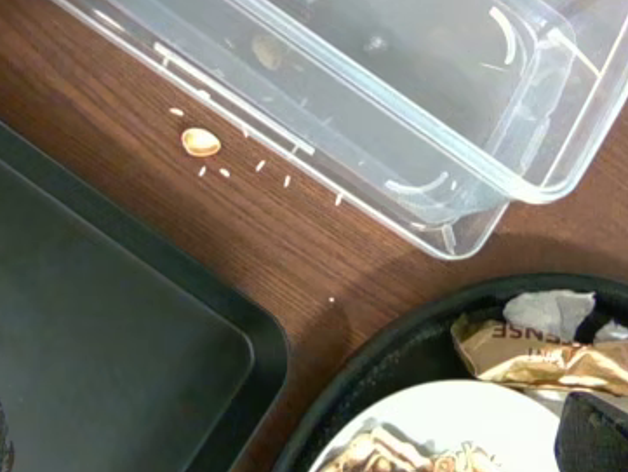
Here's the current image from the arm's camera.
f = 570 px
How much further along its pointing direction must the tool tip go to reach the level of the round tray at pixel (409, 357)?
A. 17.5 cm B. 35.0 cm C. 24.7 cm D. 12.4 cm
A
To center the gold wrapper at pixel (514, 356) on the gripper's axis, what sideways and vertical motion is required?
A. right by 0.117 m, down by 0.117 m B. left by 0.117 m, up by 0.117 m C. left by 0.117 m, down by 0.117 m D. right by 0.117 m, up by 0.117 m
A
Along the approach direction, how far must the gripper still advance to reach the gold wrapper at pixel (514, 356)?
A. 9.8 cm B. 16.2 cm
B
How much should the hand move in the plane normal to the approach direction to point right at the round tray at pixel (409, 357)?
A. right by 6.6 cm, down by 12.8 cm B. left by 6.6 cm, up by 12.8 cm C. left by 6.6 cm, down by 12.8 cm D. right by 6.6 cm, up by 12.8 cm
A
